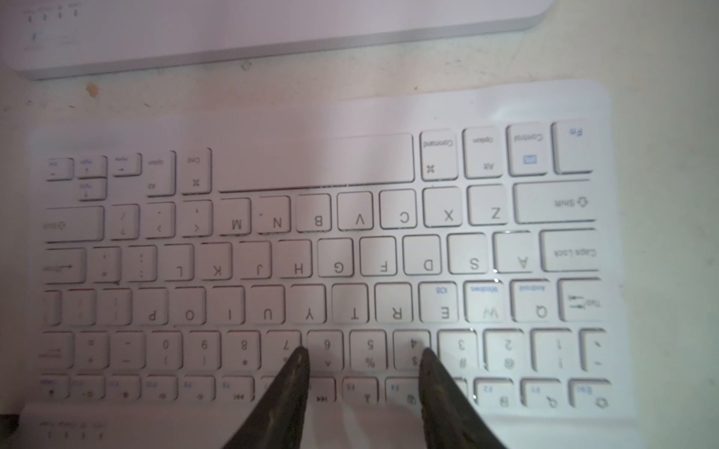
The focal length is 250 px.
| the surface at (577, 107) camera depth | 9.4 cm. |
| the surface at (382, 91) z distance from camera | 10.2 cm. |
| the surface at (142, 20) camera distance | 11.1 cm. |
